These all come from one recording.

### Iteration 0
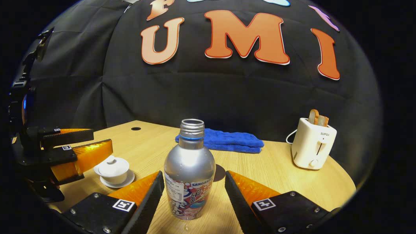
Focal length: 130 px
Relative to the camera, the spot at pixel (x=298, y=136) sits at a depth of 36.6 cm.
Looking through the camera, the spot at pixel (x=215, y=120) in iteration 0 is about 56.2 cm away.

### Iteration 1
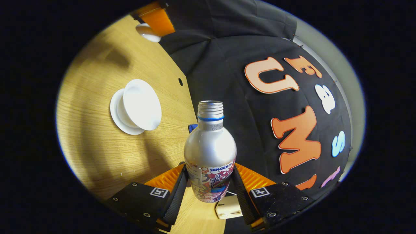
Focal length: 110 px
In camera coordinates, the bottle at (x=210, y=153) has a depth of 9.3 cm.
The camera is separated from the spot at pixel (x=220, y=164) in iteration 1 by 9.4 cm.
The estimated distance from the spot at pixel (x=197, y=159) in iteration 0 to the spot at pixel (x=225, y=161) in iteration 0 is 27.7 cm.
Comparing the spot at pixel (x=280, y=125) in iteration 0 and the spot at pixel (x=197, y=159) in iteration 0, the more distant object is the spot at pixel (x=280, y=125) in iteration 0.
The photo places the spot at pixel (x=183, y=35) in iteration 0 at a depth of 47.2 cm.
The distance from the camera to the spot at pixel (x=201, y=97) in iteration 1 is 57.2 cm.
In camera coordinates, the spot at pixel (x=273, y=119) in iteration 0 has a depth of 48.8 cm.
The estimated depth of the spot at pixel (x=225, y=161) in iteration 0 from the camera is 36.4 cm.
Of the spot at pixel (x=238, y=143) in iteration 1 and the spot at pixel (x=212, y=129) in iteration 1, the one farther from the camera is the spot at pixel (x=238, y=143) in iteration 1.
